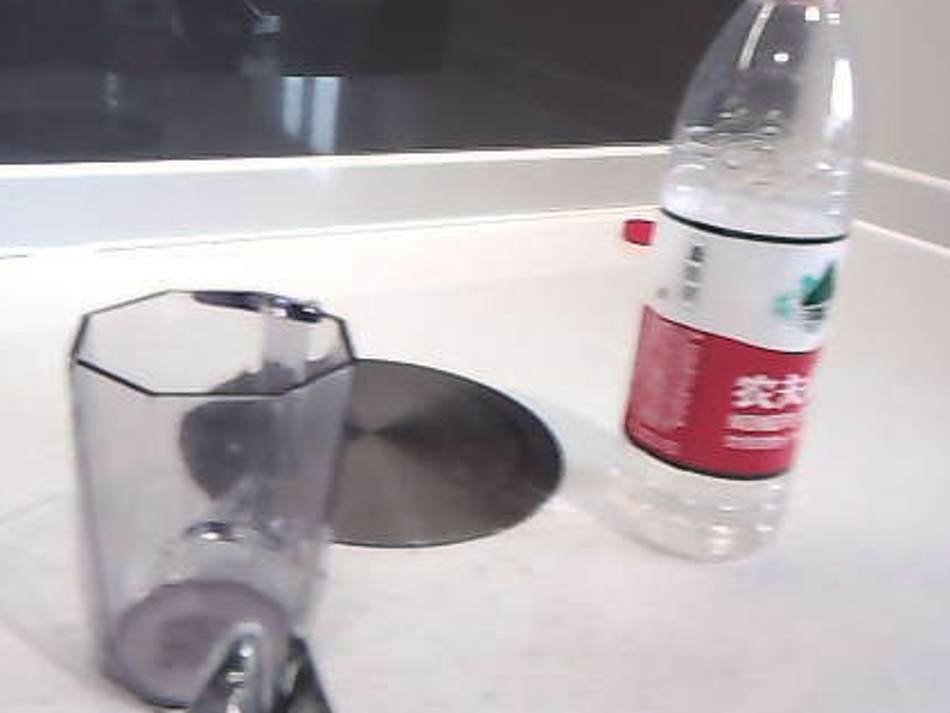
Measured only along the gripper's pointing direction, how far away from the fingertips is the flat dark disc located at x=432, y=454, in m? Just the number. 0.283
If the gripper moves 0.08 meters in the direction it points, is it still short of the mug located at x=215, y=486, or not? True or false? True
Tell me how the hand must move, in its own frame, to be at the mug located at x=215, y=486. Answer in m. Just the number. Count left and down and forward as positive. 0.033, 0.101, 0.141
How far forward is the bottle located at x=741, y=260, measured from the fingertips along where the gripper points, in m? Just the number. 0.244
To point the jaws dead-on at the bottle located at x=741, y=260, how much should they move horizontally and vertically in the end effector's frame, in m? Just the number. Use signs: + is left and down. -0.133, 0.090
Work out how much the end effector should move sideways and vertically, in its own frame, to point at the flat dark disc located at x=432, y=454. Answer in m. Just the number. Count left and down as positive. -0.033, 0.208
